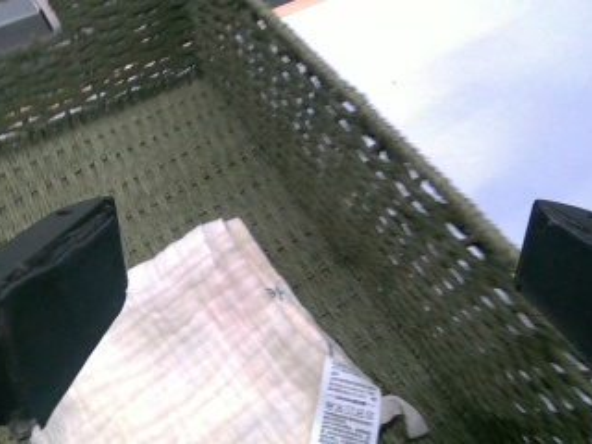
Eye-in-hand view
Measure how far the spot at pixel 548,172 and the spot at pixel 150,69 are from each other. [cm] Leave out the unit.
31.5

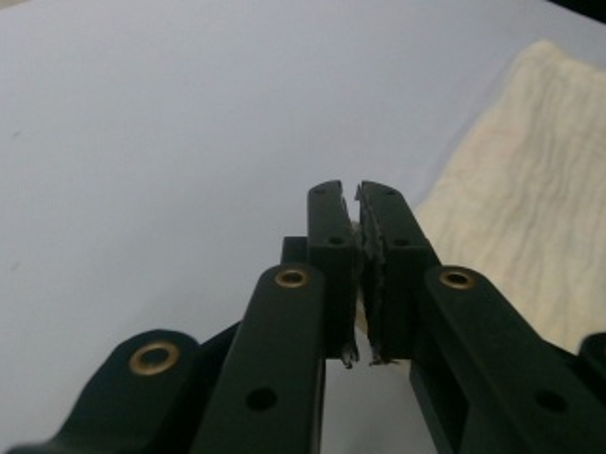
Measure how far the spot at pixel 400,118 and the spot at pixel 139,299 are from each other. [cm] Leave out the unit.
16.0

